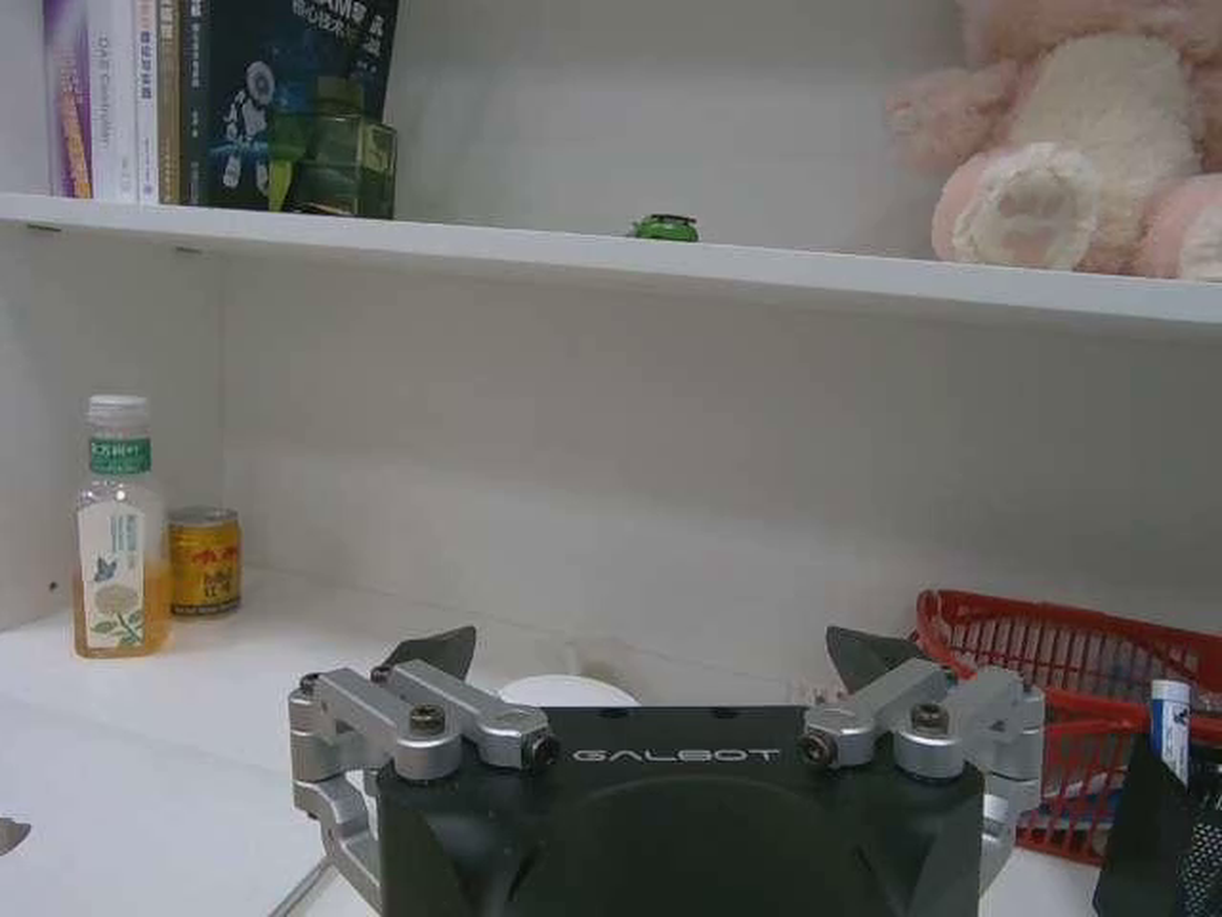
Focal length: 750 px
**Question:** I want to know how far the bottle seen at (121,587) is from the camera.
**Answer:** That's 58.0 cm.

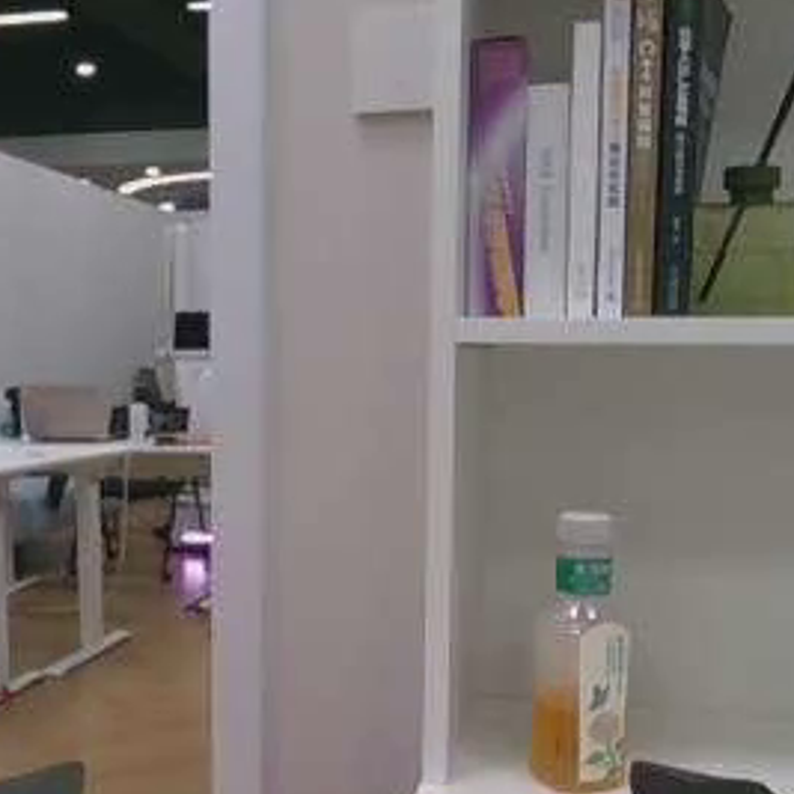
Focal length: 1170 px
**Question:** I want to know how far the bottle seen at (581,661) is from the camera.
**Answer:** That's 84.3 cm.

